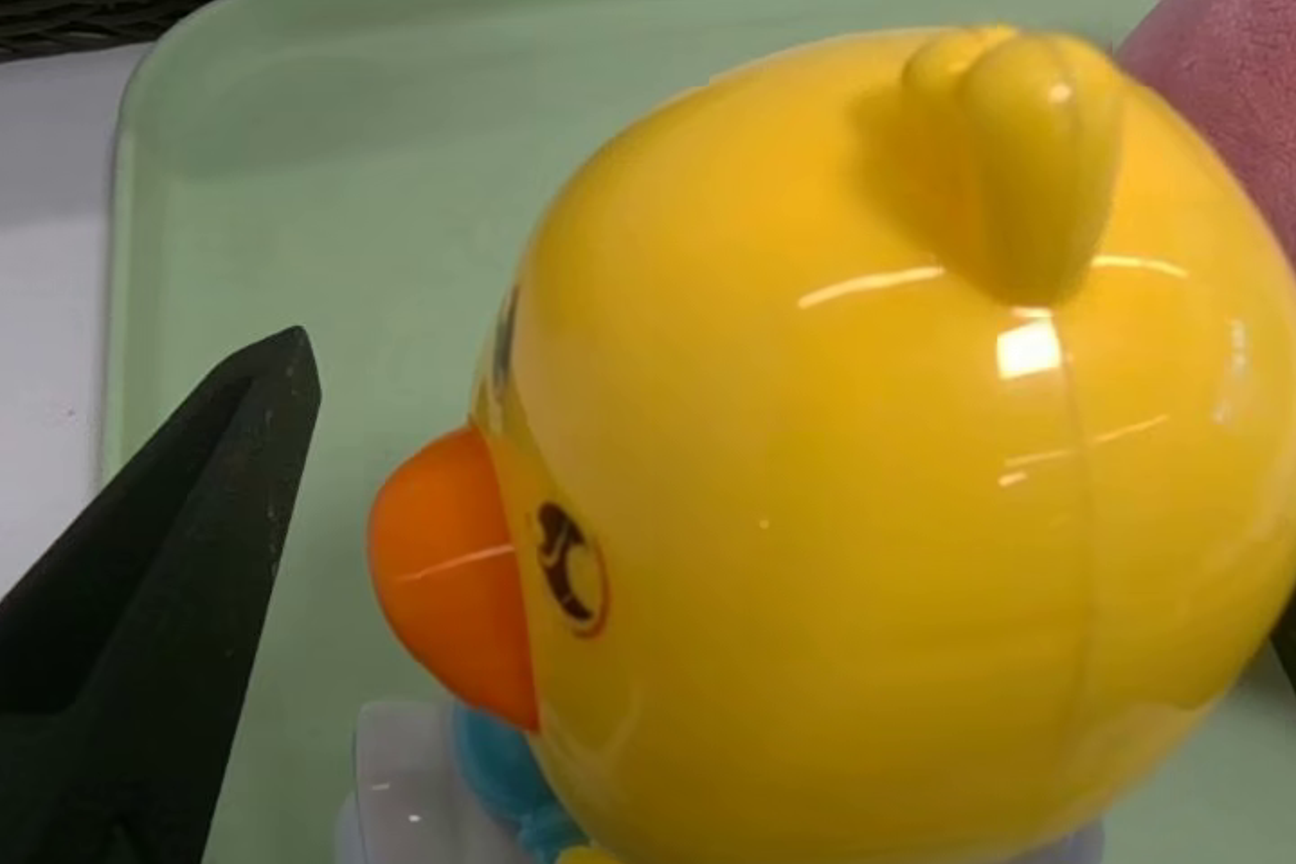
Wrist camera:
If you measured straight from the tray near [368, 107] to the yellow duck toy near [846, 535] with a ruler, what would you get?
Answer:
approximately 192 millimeters
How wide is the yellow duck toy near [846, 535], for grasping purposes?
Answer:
approximately 56 millimeters
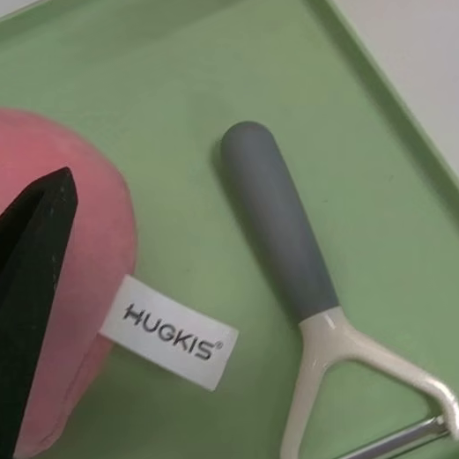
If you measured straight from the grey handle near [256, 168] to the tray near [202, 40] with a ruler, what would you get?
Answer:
approximately 86 millimeters
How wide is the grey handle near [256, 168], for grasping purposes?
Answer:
approximately 22 millimeters
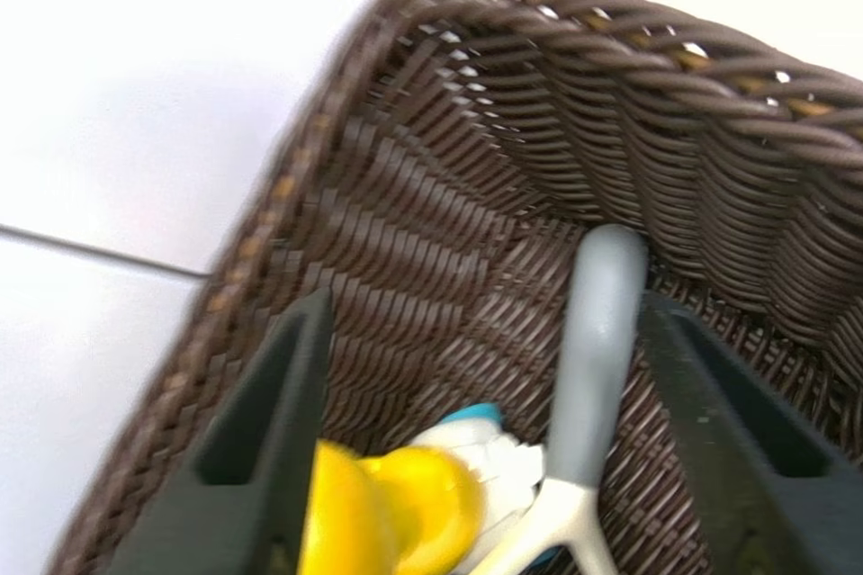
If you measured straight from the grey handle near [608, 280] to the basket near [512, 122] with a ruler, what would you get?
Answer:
approximately 58 millimeters
